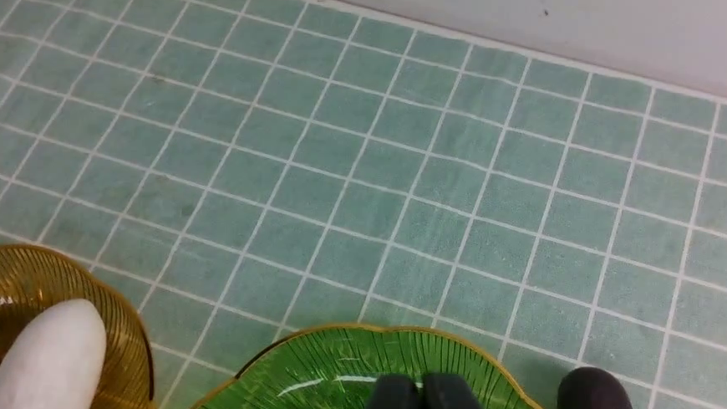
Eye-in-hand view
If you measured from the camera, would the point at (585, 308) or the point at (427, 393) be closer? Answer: The point at (427, 393).
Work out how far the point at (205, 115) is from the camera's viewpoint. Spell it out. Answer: Twenty-three inches.
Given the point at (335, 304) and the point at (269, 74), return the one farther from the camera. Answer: The point at (269, 74).
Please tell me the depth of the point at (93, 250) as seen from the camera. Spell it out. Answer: Twenty-one inches.
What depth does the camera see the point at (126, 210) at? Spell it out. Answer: Twenty-two inches.
